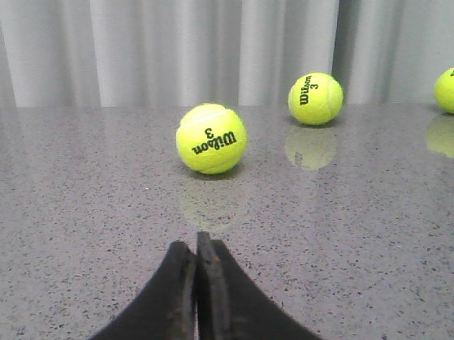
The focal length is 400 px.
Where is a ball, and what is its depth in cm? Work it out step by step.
Pixel: (211, 133)
Edges: (180, 123), (242, 154)
Apparent size = sqrt((242 - 180)^2 + (154 - 123)^2) = 69 px
Real size ≈ 6.4 cm
Depth = focal length * real size / apparent size = 400 * 6.4 / 69 = 37.1 cm
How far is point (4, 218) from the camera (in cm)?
31.7
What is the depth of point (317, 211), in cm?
31.5
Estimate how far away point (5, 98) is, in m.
0.671
